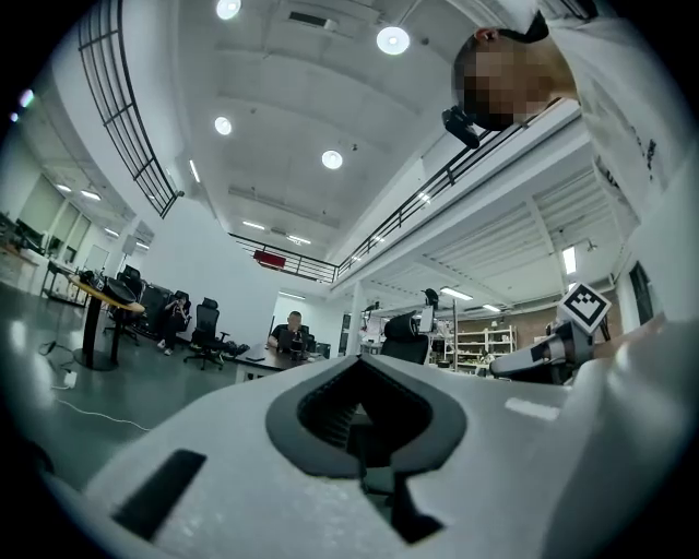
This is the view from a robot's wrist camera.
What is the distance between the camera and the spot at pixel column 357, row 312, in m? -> approx. 3.544 m
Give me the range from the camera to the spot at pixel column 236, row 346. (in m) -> approx. 2.961 m
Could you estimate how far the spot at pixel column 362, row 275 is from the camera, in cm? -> approx. 376.0 cm
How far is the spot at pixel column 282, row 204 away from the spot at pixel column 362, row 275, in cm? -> approx. 518.0 cm
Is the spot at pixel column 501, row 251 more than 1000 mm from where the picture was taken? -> yes
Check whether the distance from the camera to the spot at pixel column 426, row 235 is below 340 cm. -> yes
